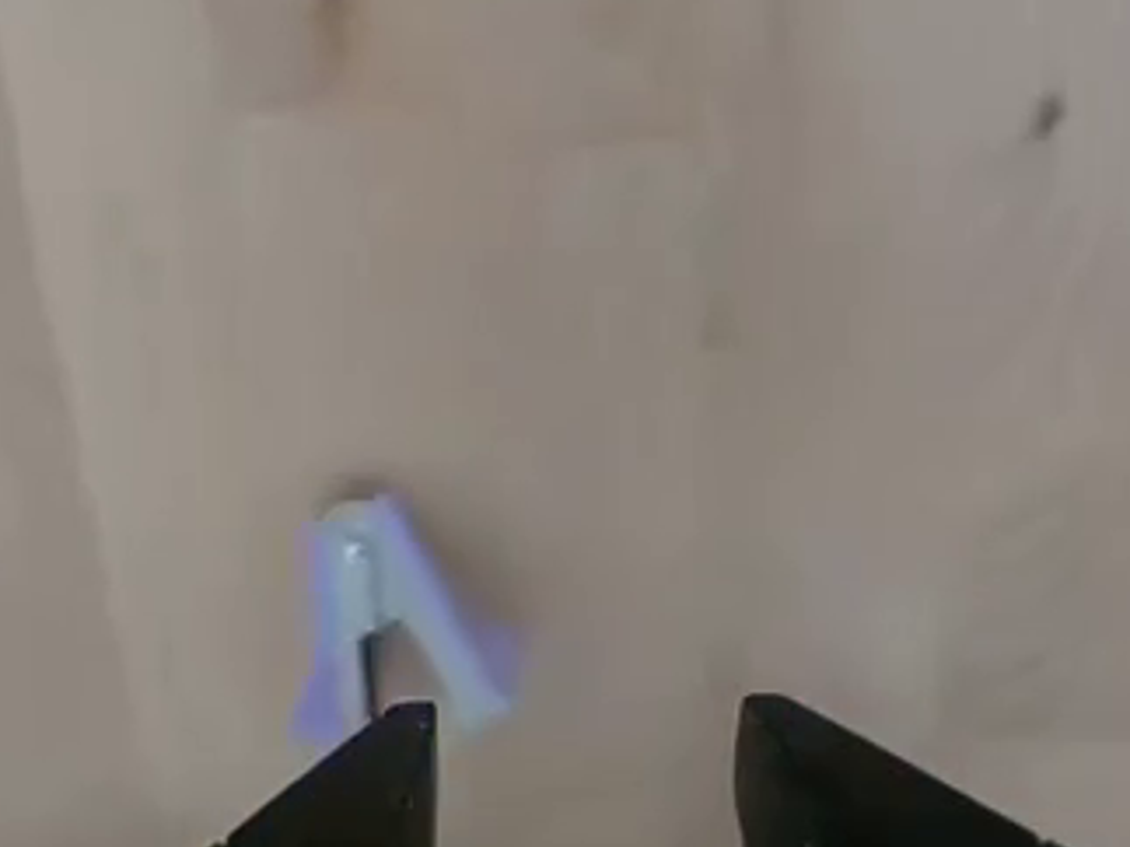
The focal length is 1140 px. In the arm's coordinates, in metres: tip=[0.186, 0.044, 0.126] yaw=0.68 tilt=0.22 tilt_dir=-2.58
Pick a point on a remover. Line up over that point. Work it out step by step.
Remover: pixel (355, 568)
Spot straight below the gripper: (669, 436)
Offset right in the image ≈ -0.065 m
Offset up in the image ≈ -0.031 m
Image right, in the arm's axes = (cos(yaw), sin(yaw)) = (cos(0.68), sin(0.68)) = (0.778, 0.629)
Image up, in the arm's axes = (-sin(yaw), cos(yaw)) = (-0.629, 0.778)
Move = offset right × image right + offset up × image up = -0.065 × (0.778, 0.629) + (-0.031) × (-0.629, 0.778) = (-0.031, -0.065) m
Target = tip + move = (0.186, 0.044) + (-0.031, -0.065) = (0.155, -0.021) m
Length of the move = √((-0.031)² + (-0.065)²) = 0.072 m
Lined up before the move (within 0.02 m)? 0.072 ≥ 0.02, so no
